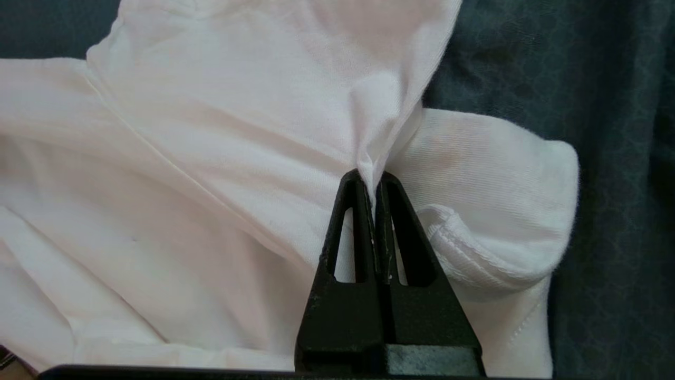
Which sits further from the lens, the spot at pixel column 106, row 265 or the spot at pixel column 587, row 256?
The spot at pixel column 106, row 265.
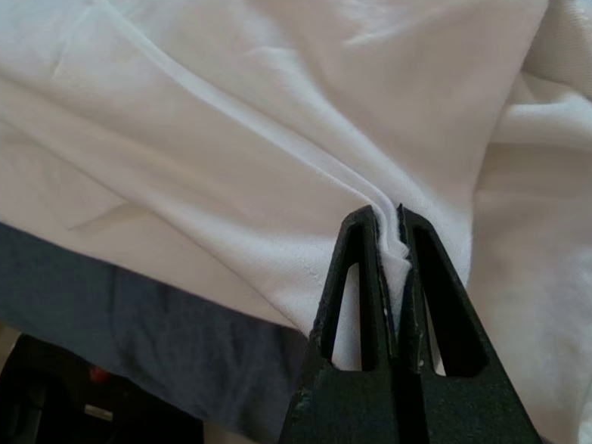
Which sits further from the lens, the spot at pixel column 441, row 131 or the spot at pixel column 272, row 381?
The spot at pixel column 272, row 381.
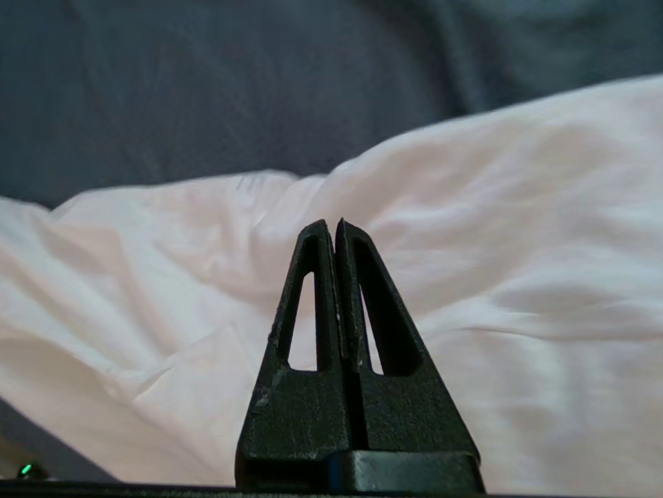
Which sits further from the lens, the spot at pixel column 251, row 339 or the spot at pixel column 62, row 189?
The spot at pixel column 62, row 189.
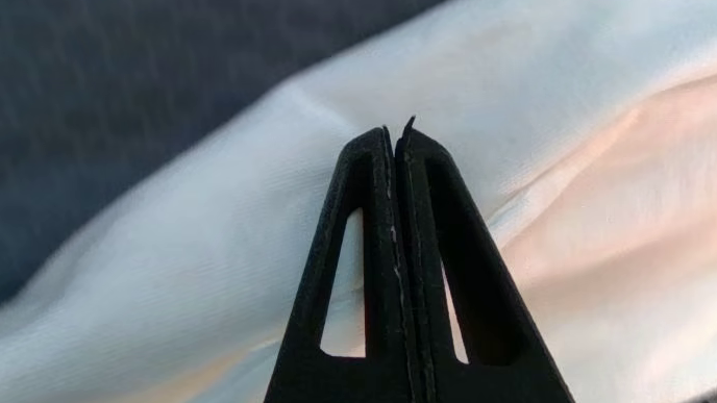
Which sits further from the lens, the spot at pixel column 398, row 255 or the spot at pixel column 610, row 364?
The spot at pixel column 610, row 364.
